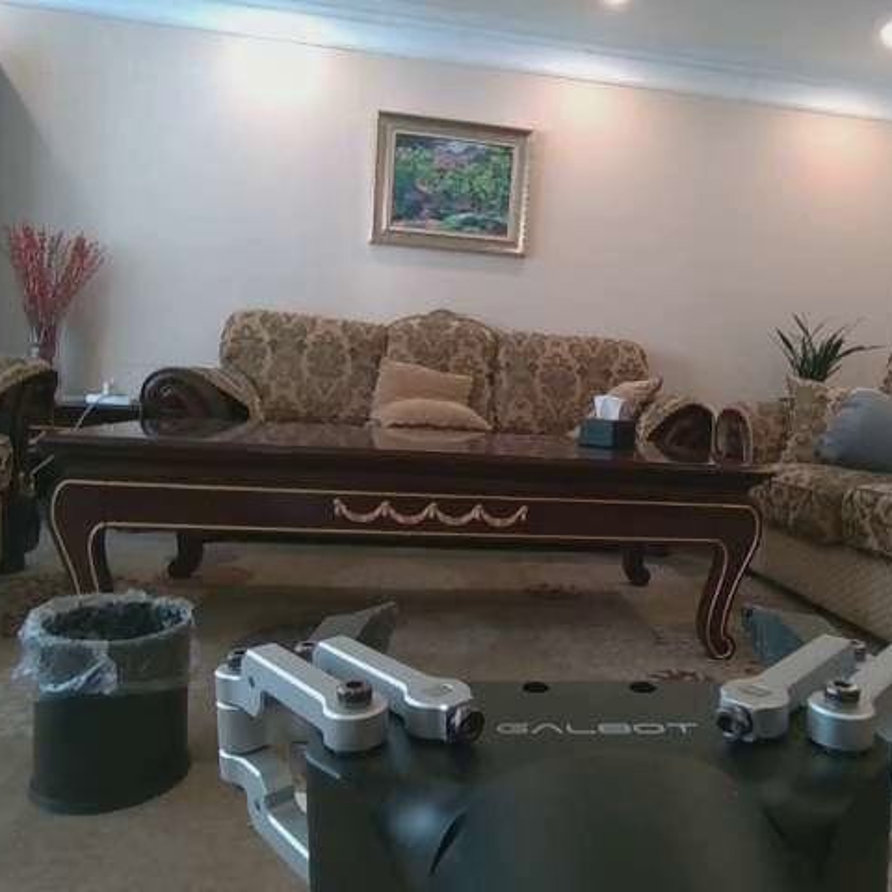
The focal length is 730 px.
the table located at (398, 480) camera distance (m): 1.709
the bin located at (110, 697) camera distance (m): 1.070
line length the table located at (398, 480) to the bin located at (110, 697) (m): 0.770
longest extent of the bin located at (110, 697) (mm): 352
